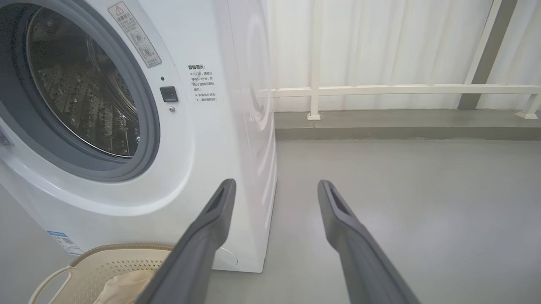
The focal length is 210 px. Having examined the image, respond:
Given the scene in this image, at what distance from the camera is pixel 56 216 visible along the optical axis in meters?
0.483

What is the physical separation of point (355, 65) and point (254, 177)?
938 millimetres

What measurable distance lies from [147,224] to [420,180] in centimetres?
92.5

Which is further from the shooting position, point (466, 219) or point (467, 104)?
point (467, 104)

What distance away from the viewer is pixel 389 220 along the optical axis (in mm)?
652

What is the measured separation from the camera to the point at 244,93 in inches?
13.30

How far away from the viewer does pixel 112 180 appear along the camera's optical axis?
41.5 cm

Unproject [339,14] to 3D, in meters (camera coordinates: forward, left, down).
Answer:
(0.950, -0.325, -0.721)

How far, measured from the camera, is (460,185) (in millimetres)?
753

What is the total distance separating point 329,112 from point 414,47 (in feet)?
1.659

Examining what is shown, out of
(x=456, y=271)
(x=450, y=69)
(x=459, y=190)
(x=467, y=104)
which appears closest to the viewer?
(x=456, y=271)

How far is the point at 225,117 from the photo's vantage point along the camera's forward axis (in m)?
0.292

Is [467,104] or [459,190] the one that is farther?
[467,104]

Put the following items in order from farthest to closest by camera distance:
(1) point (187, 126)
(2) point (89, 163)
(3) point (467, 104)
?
(3) point (467, 104)
(2) point (89, 163)
(1) point (187, 126)

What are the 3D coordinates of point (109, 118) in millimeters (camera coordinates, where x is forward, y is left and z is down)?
(650, 508, -161)

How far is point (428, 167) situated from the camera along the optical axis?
85.7 cm

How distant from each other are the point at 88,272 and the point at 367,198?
2.711 feet

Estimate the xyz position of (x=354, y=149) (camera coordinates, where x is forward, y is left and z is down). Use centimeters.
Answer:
(102.4, -41.9, -9.6)

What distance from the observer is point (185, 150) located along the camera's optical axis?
0.348 meters

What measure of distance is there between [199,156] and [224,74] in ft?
0.436

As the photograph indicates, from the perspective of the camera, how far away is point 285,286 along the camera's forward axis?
511 mm

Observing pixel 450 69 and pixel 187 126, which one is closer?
pixel 187 126

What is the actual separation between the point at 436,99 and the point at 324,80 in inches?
25.96
